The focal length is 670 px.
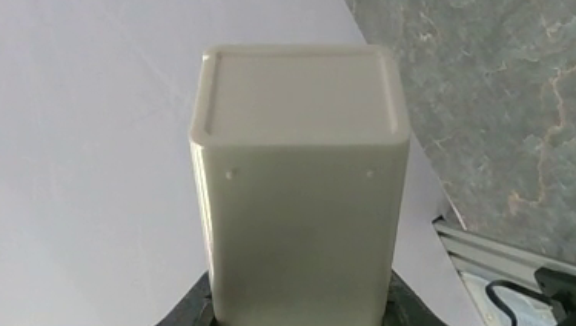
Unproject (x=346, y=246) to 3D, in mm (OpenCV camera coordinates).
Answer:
(9, 12, 98)

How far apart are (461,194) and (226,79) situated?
0.638 metres

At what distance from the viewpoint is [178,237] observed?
75.0 centimetres

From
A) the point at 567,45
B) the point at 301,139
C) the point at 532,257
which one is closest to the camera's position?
the point at 301,139

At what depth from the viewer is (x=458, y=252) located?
2.637ft

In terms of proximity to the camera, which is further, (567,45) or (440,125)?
(440,125)

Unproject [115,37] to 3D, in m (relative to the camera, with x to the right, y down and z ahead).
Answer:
(-0.183, -0.133, 0.724)

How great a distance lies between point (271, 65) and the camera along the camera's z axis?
0.098 metres

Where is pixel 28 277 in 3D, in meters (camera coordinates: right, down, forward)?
(-0.278, 0.123, 0.713)

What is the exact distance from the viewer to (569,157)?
1.581ft

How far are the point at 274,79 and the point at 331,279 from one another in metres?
0.032

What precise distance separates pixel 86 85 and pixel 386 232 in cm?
66.9

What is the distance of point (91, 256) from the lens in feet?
2.387

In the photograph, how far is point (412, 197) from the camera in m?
0.822

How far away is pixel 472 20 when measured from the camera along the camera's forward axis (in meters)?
0.504

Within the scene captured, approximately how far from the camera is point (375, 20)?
2.159ft

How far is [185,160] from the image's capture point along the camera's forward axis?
2.452 ft

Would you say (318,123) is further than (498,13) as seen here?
No

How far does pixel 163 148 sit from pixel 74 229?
130 millimetres

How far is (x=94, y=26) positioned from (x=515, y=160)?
0.451 m

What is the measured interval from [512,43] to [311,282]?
41.6 cm

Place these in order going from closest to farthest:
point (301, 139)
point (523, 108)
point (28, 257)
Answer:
point (301, 139), point (523, 108), point (28, 257)

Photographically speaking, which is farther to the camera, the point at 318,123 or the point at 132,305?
the point at 132,305
